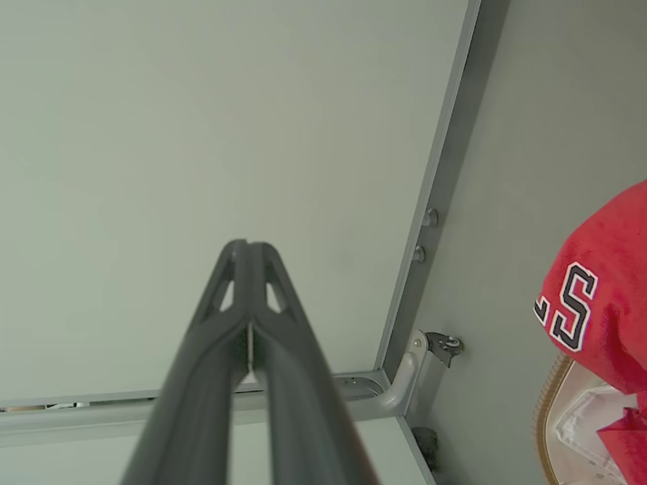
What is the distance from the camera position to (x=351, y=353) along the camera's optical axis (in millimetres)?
1078

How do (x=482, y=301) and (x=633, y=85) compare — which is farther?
(x=482, y=301)

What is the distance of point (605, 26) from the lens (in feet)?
1.989

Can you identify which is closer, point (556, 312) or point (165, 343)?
point (556, 312)

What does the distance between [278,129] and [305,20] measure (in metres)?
0.165

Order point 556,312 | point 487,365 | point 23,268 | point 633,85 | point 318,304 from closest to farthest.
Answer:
1. point 556,312
2. point 633,85
3. point 23,268
4. point 487,365
5. point 318,304

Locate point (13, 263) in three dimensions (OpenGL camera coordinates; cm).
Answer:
(-55.3, -3.6, -71.2)

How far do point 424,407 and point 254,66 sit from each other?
80.9 cm

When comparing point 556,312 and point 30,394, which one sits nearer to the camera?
point 556,312

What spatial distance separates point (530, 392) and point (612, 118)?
0.408 metres

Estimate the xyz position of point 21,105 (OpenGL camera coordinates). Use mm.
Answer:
(-443, 206, -591)

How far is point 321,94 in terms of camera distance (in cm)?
72.6

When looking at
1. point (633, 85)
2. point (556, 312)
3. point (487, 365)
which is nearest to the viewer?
point (556, 312)

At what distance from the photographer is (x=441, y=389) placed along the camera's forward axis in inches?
38.90

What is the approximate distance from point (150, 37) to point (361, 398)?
34.05 inches

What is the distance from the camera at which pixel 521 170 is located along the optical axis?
0.755m

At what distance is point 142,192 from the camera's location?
728 mm

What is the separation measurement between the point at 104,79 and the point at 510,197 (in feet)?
2.161

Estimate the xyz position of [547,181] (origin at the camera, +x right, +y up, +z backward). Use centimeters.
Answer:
(31.5, 8.7, -70.8)

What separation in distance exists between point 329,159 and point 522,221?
31.6 centimetres

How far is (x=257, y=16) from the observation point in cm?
64.3

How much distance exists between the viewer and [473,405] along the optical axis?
886 mm

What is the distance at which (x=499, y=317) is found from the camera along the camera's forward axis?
81.2 centimetres
